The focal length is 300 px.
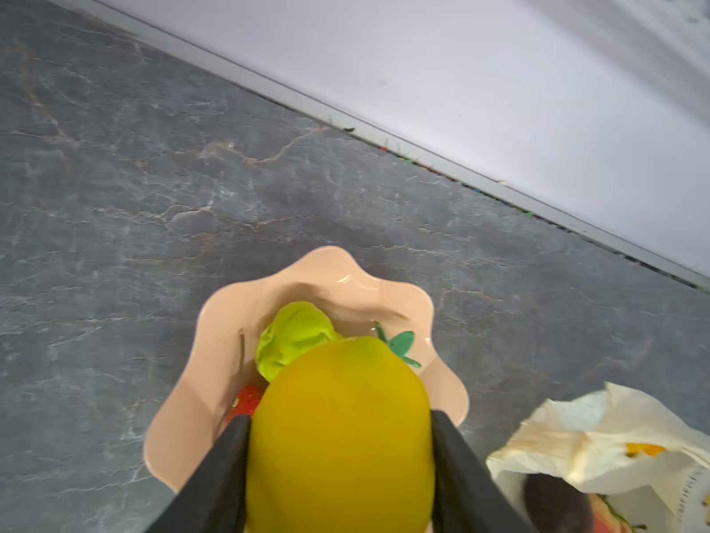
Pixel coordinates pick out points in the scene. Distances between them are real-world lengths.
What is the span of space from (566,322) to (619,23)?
331 mm

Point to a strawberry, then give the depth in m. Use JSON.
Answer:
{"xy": [244, 399], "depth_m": 0.230}

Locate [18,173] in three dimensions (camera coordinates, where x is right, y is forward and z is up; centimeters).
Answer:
(-27.7, 22.4, 7.2)

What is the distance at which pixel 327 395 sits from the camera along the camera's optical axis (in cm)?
7.6

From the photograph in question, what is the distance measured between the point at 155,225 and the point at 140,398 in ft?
0.458

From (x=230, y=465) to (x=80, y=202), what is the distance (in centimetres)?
28.1

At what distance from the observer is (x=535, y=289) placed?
42.9 centimetres

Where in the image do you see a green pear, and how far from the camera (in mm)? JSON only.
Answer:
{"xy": [293, 336], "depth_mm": 222}

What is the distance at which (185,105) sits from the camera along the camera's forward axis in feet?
0.918

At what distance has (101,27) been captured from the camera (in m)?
0.259

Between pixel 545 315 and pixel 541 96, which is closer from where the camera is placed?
pixel 541 96

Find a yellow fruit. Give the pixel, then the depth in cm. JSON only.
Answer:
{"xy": [339, 434], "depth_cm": 7.2}

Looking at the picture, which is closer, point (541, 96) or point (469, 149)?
point (541, 96)

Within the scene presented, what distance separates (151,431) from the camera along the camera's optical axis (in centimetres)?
18.5

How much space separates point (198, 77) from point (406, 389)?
0.339m

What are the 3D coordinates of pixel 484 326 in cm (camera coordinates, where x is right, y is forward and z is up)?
(15.8, 38.8, -7.0)

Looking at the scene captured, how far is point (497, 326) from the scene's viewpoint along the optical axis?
0.396 metres

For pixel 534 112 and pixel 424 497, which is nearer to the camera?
pixel 424 497

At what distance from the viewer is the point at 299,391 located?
78mm

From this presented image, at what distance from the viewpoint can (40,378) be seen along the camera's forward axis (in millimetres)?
216
